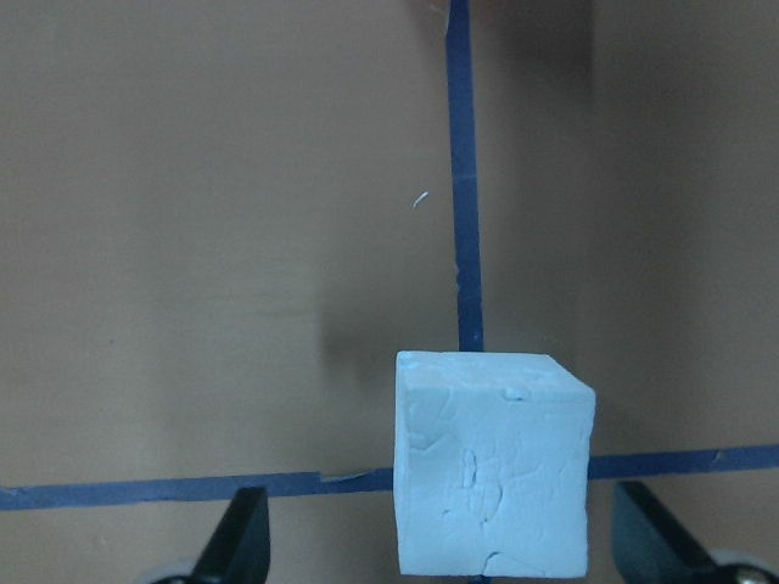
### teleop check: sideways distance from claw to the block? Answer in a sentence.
To be in line with the block, the fingertips should slide 18 mm to the right.

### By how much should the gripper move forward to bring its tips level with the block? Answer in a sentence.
To be level with the block, the gripper must still advance 13 mm.

